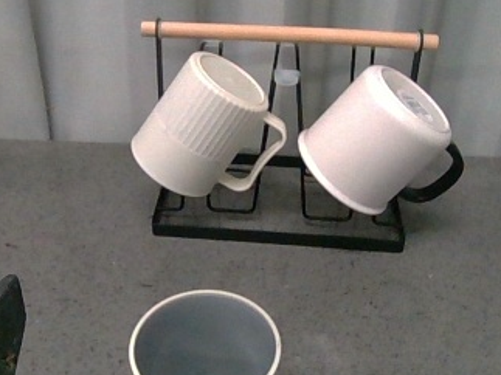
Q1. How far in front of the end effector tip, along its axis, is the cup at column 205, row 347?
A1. ~7.8 inches

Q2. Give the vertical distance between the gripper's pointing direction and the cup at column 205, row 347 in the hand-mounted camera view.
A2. down: 9.0 inches

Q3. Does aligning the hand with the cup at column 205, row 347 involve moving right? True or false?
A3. false

